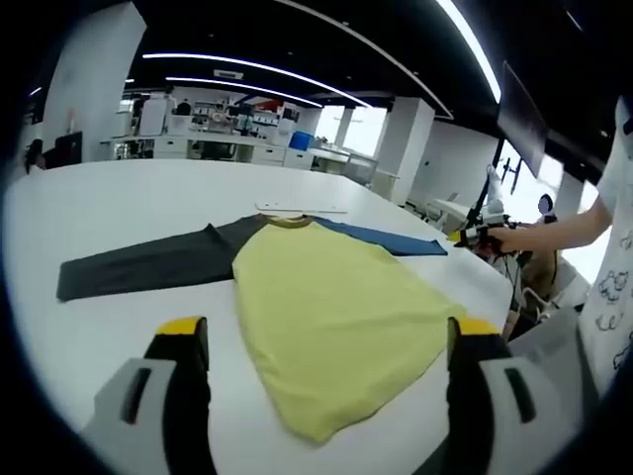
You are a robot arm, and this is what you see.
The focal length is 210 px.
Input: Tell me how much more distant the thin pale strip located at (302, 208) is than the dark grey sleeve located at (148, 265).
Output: approx. 39cm
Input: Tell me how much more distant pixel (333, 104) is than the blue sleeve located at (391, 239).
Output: approx. 548cm
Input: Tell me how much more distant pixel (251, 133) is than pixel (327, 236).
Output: approx. 456cm
